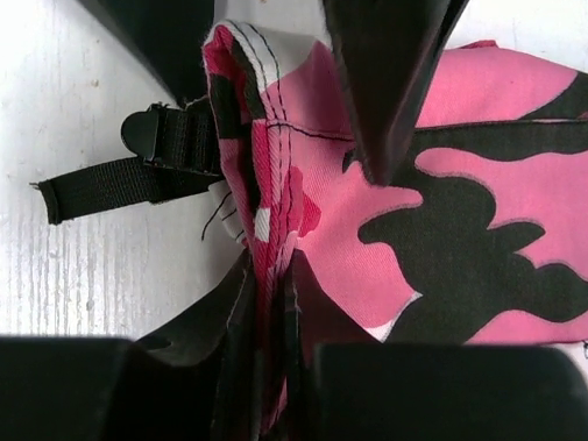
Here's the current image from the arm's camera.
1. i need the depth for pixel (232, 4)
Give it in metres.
It's about 0.191 m away.
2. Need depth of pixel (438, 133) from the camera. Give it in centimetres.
17.3 cm, roughly.
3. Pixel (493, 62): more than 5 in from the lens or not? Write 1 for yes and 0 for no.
1
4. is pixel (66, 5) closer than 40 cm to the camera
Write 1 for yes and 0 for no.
1
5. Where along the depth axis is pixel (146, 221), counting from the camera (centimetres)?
The depth is 18.5 cm.
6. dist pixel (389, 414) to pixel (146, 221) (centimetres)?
It's about 16.9 cm.
